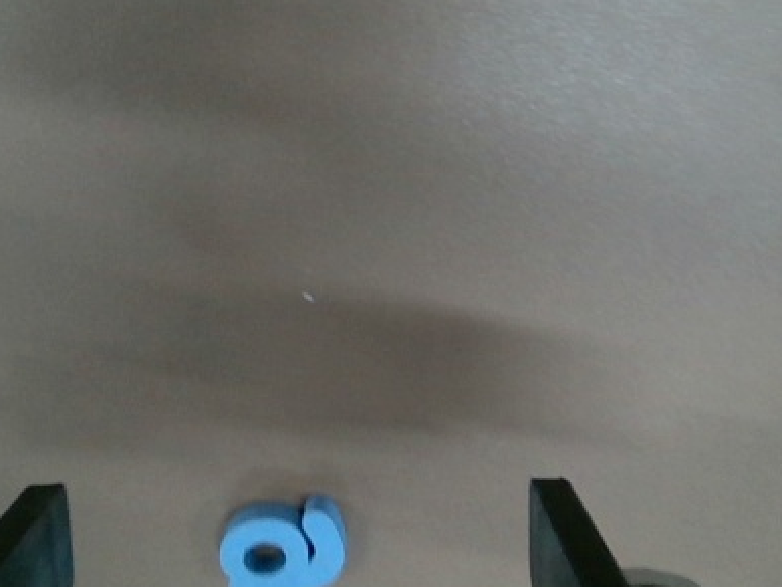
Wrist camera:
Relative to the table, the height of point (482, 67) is 0.0 inches.
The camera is 7.3 inches above the table.
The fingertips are 1.6 inches off the table.
